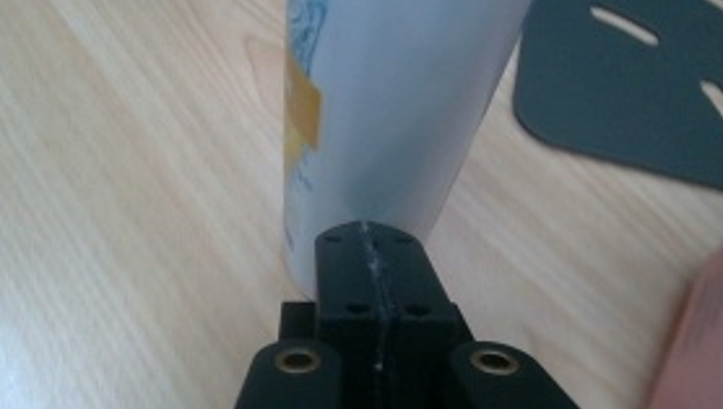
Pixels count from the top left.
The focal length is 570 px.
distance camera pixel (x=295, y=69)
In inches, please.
3.2 inches from the camera.
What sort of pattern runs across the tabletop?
Pale wood grain
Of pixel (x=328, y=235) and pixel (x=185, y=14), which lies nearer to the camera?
Pixel (x=328, y=235) is the nearer one.
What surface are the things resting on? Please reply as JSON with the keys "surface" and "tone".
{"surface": "wood-look tabletop", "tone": "light"}
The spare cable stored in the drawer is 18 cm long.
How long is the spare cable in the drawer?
The spare cable is 18 cm long.
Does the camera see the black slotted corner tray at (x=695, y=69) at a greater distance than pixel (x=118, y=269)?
Yes
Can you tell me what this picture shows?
A black gripper points at a whitish cylindrical object on a light wood-look surface, with part of a dark slotted panel and a reddish-pink item at the right edge.
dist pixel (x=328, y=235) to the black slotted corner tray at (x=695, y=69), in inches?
Roughly 6.6 inches in a straight line.
